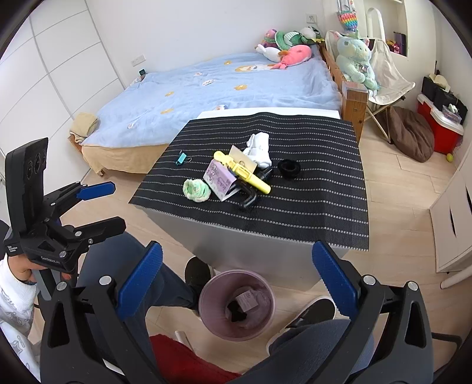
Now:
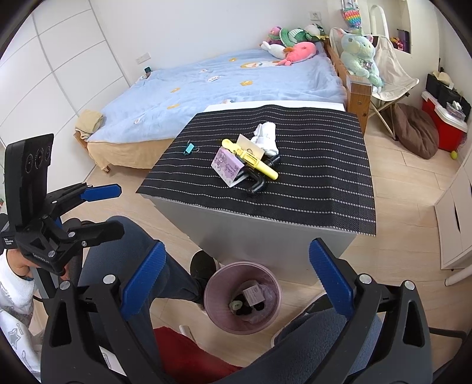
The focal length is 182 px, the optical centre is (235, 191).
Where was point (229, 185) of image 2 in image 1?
[221, 199]
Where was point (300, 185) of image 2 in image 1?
[293, 198]
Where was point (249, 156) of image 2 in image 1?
[241, 169]
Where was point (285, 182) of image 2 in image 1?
[278, 195]
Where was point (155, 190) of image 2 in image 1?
[147, 201]
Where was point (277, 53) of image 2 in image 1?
[272, 56]
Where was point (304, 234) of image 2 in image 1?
[297, 247]
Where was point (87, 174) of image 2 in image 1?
[82, 176]
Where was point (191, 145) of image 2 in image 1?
[183, 155]
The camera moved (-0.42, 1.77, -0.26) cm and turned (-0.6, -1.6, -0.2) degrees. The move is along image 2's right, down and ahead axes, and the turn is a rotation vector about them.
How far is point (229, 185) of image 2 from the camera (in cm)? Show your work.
In image 1: (221, 199)
Lens distortion: small
Without the rotation = (221, 199) rotated by (0.6, 1.6, 0.2) degrees = (226, 197)
Disparity in y = 197 − 185 = 12 px
Pixels from centre = 197 − 191 = 6 px
Depth = (focal length × move down − pixels from centre × move ahead) ÷ disparity = (182 × 1.77 − 6 × (-0.26)) ÷ 12 = (322.14 − (-1.56)) ÷ 12 = 323.7 ÷ 12 = 27.0 cm
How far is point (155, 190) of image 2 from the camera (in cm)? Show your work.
In image 1: (147, 201)
Lens distortion: too large to triangulate
Depth by eye ≈ 33.2 cm
